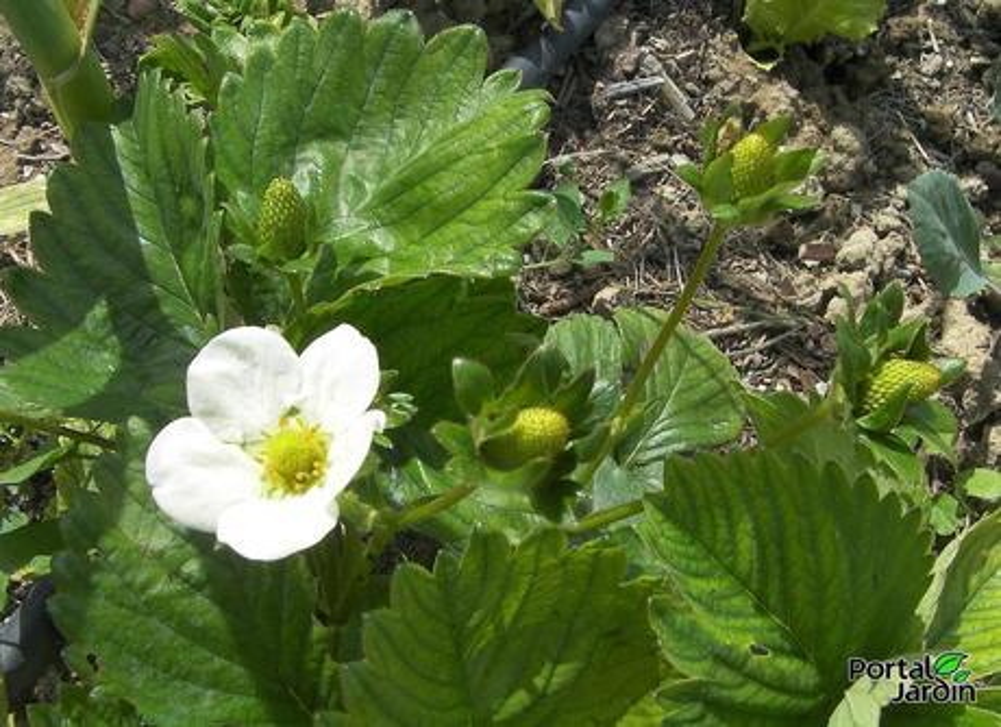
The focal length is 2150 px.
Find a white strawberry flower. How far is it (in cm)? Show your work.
Position in the image: (268, 438)
Opposite edges: (192, 527), (360, 334)
Span in pixels = sqrt((360 - 192)^2 + (527 - 334)^2) = 256 px
Physical span: about 3.5 cm
Distance = focal length * physical span / span in pixels = 2150 * 3.5 / 256 = 29.4 cm
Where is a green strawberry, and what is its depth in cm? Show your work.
Position in the image: (281, 220)
Opposite edges: (281, 260), (283, 177)
Span in pixels = sqrt((283 - 281)^2 + (260 - 177)^2) = 83 px
Physical span: about 1.2 cm
Distance = focal length * physical span / span in pixels = 2150 * 1.2 / 83 = 31.1 cm
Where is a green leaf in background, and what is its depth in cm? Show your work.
Position in the image: (388, 144)
Opposite edges: (223, 88), (545, 201)
Span in pixels = sqrt((545 - 223)^2 + (201 - 88)^2) = 341 px
Physical span: about 5.5 cm
Distance = focal length * physical span / span in pixels = 2150 * 5.5 / 341 = 34.7 cm
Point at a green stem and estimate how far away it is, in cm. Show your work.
Position in the image: (660, 347)
Opposite edges: (586, 482), (723, 223)
Span in pixels = sqrt((723 - 586)^2 + (482 - 223)^2) = 293 px
Physical span: about 4.2 cm
Distance = focal length * physical span / span in pixels = 2150 * 4.2 / 293 = 30.8 cm
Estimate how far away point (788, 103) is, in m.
0.453
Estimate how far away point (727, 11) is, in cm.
46.8
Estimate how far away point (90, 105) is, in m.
0.348
